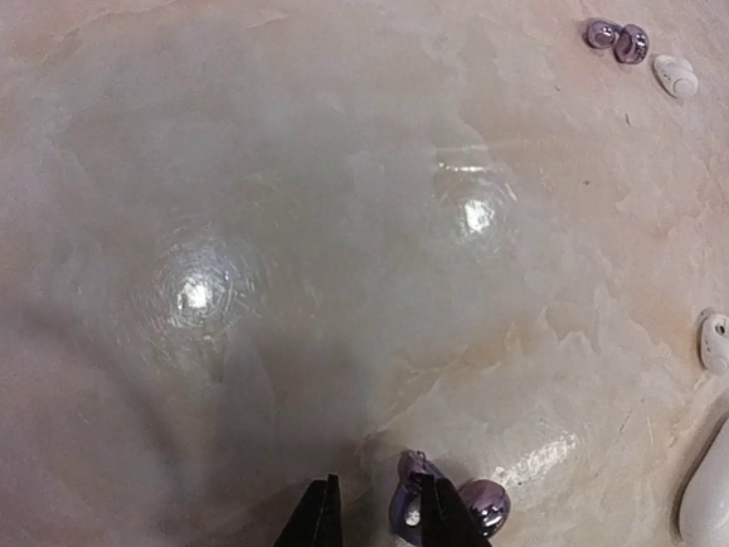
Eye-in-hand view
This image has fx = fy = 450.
9 centimeters: is pixel (642, 189) farther than that from the camera?
1: Yes
2: No
1
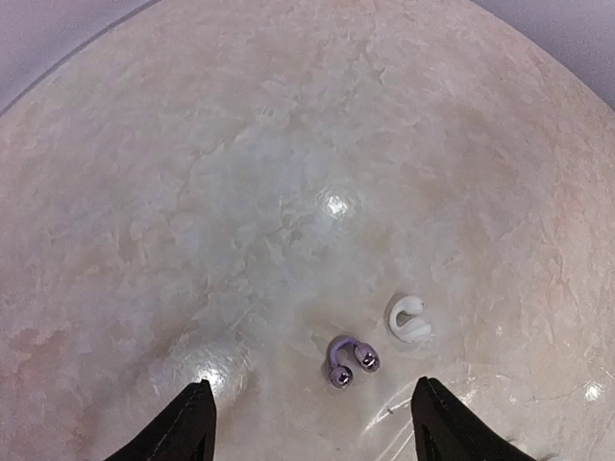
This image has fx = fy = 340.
10 centimeters: is pixel (385, 182) farther than that from the camera?
1: Yes
2: No
1
